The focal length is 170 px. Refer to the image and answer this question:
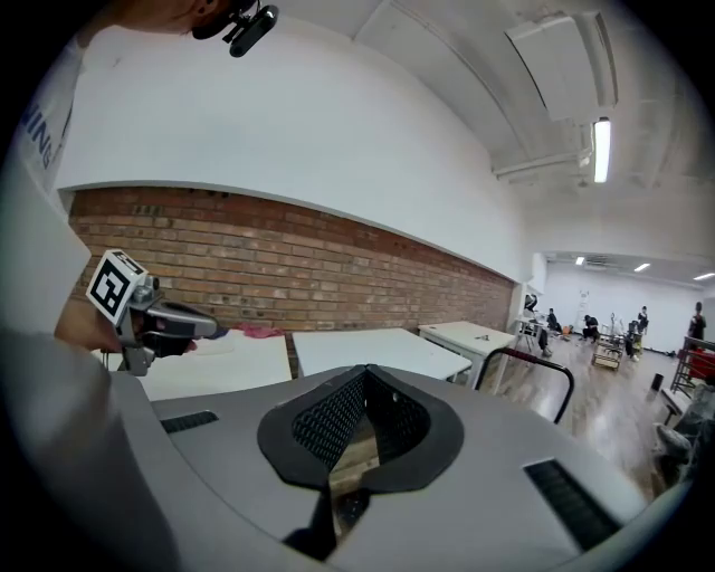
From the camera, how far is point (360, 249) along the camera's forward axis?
1.052 metres

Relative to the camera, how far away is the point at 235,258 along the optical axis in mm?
720

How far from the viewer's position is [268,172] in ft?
2.051

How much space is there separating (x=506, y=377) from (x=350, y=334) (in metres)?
2.456

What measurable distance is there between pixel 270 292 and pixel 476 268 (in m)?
2.111

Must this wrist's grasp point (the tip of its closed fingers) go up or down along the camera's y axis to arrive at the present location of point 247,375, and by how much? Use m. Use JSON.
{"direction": "down", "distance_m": 0.236}

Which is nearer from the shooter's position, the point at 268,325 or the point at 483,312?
the point at 268,325

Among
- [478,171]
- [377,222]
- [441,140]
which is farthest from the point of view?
[478,171]

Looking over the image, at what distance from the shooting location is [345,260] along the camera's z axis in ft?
3.327

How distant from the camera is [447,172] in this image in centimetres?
120.7

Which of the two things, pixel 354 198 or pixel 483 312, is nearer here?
pixel 354 198

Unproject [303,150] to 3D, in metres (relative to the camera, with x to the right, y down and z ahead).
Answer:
(-0.300, -0.670, 0.678)

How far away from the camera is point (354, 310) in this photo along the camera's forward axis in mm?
1080

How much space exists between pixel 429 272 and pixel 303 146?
125.8cm

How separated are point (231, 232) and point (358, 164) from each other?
762 millimetres

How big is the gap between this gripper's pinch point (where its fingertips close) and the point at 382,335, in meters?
1.005

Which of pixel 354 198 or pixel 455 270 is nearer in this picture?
pixel 354 198

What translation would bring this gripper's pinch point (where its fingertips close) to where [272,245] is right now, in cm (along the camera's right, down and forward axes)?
(-47.2, -26.2, 69.7)

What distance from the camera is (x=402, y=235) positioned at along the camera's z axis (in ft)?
3.600

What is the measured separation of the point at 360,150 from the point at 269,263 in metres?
0.812

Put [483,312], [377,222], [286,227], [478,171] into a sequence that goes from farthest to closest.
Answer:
[483,312]
[478,171]
[377,222]
[286,227]

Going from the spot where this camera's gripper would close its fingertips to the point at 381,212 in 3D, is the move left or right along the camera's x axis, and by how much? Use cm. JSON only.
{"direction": "right", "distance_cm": 10.9}

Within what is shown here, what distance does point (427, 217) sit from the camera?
1.123m

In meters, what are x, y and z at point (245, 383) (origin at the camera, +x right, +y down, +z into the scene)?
(-0.355, 0.294, 0.401)

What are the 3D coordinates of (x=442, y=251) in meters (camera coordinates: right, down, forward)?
(0.727, -0.308, 1.456)

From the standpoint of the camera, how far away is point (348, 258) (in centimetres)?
101.9

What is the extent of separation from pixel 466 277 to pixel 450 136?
148.0 centimetres
